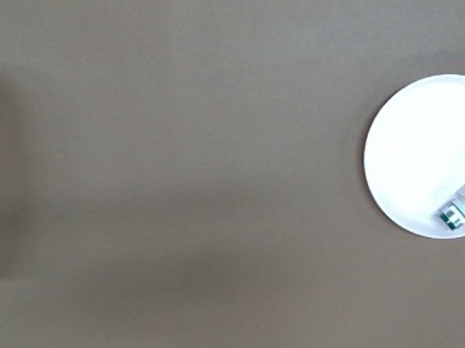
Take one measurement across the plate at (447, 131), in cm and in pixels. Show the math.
Physical size ~ 18.4 cm
Edge pixels: (446, 75), (446, 237)
Apparent size = 237 - 75 = 162 px
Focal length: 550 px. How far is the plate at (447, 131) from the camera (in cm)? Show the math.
Depth = focal length * physical size / apparent size = 550 * 18.4 / 162 = 62.5 cm
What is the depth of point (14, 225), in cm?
64.6
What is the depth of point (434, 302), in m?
0.645
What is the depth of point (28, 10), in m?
0.614
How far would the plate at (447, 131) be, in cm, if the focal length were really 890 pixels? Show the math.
Depth = focal length * physical size / apparent size = 890 * 18.4 / 162 = 101.1 cm
